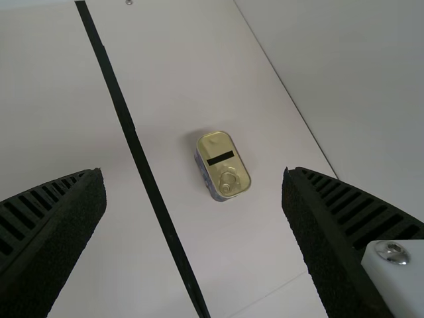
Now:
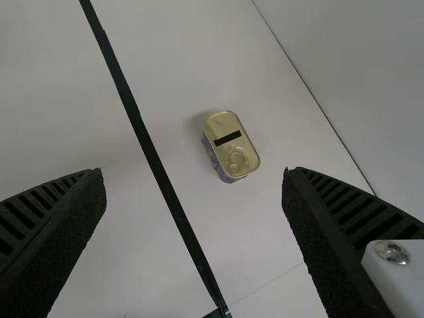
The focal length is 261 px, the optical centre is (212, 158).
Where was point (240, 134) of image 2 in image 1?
[232, 155]
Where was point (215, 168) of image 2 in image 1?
[207, 186]
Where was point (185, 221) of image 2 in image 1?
[175, 238]
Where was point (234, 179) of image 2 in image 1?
[226, 199]
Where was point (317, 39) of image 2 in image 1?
[309, 66]
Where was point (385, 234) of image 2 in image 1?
on the gripper
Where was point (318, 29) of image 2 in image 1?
[311, 57]
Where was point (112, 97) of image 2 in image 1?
[108, 111]
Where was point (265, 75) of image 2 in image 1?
[259, 96]
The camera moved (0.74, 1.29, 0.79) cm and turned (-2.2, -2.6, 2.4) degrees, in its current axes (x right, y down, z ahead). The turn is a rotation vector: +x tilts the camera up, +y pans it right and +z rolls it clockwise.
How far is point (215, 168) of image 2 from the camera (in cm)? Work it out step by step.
Match in image 1: (207, 186)
Lens distortion: small
Without the rotation = (207, 186) rotated by (2.2, 2.6, -2.4) degrees = (220, 176)
Disparity in y = 176 - 168 = 8 px, too small to triangulate
Estimated depth ≈ 39.8 cm
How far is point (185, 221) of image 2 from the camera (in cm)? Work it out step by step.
Match in image 1: (175, 238)
Lens distortion: small
Without the rotation = (175, 238) rotated by (2.2, 2.6, -2.4) degrees = (190, 228)
Disparity in y = 228 - 221 = 7 px, too small to triangulate
Estimated depth ≈ 37.5 cm
